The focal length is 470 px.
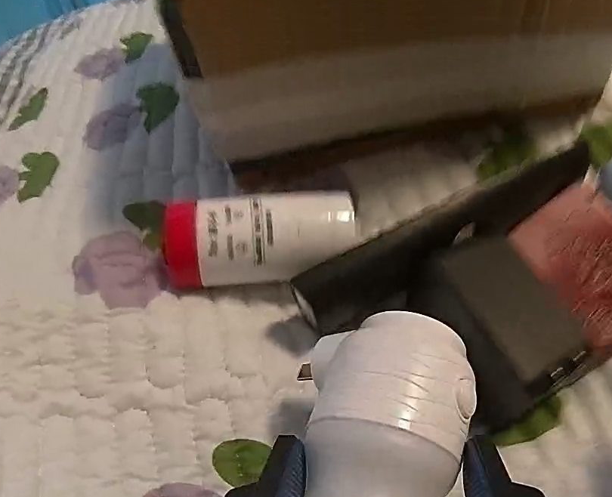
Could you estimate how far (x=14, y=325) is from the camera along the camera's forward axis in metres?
0.162

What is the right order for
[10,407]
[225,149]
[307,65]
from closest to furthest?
[10,407] → [307,65] → [225,149]

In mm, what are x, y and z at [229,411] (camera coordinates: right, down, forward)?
(-29, 58, 161)

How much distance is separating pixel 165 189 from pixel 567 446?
8.53 inches

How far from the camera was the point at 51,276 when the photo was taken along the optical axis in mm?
181

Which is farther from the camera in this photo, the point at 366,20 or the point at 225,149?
the point at 225,149

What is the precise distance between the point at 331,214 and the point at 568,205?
10.5 cm

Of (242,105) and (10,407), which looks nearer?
(10,407)

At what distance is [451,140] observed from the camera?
0.764 ft

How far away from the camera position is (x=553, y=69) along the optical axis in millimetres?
193

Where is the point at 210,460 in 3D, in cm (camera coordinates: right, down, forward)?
(-3.6, 7.2, 14.9)

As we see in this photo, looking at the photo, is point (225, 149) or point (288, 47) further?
point (225, 149)

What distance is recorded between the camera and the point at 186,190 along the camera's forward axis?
0.233 meters

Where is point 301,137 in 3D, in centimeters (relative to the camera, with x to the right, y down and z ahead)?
(-0.3, -5.0, 20.6)

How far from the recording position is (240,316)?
186 mm

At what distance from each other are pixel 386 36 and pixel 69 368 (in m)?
0.173

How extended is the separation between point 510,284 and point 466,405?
0.204 feet

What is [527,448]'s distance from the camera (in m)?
0.141

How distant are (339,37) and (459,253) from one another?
9.4 cm

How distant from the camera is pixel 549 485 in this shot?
0.130 metres

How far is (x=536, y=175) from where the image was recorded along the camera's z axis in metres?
0.185

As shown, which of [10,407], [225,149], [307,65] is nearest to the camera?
[10,407]

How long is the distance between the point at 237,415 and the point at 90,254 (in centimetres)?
9.8
